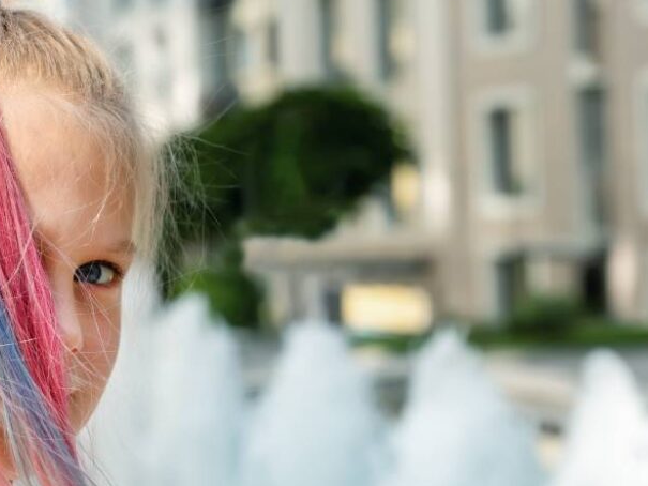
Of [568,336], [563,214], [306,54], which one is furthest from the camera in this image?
[306,54]

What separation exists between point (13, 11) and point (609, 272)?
16184 millimetres

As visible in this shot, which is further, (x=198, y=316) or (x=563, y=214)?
(x=563, y=214)

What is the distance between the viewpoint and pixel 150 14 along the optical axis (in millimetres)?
25971

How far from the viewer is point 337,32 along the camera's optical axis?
21287 millimetres

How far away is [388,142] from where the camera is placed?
17709 mm

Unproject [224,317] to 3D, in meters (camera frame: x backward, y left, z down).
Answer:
(-16.23, 1.17, 0.88)

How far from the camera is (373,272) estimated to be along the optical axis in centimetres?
1865

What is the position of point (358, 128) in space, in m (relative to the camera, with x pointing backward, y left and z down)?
(-17.19, -0.43, -1.42)

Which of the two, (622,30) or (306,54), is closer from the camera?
(622,30)

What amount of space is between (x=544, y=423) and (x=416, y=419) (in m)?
3.18

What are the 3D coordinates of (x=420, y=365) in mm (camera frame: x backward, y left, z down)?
(-4952, -344, 438)

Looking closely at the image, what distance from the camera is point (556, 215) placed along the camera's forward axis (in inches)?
677

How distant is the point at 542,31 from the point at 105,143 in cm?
1711

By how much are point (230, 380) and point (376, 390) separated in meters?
2.16

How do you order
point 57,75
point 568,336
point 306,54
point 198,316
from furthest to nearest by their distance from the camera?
point 306,54 → point 568,336 → point 198,316 → point 57,75

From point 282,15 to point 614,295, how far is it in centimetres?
806

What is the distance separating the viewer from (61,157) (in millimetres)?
670

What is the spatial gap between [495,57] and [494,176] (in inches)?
62.3

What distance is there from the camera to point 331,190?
1622cm

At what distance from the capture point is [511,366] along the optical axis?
1043 cm

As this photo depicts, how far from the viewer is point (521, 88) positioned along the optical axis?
17974 mm

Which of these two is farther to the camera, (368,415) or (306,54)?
(306,54)
